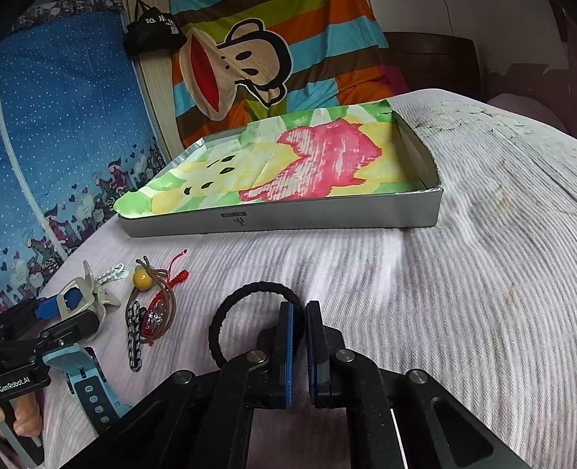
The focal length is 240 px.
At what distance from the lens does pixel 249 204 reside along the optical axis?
0.185 m

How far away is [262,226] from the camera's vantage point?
19.7 cm

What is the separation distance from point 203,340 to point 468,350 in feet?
0.491

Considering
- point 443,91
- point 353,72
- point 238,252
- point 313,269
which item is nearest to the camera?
point 313,269

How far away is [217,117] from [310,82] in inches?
21.22

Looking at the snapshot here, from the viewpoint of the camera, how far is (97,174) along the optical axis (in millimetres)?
726

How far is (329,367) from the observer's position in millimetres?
70

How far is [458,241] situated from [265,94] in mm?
1367

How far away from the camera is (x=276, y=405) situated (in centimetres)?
5.9

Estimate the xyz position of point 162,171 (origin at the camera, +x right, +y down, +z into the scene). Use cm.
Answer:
(-20.1, -10.3, 33.8)

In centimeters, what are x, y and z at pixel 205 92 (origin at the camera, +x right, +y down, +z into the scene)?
(-48.0, -82.5, 115.8)

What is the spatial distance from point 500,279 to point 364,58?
4.638 ft

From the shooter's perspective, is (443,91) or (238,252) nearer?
(238,252)

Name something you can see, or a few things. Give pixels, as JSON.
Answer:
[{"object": "black hair tie", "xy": [230, 309]}]

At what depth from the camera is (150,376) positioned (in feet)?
0.396

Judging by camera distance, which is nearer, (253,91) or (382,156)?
(382,156)

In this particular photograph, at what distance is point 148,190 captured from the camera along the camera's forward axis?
0.305m

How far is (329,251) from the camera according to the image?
0.503 ft
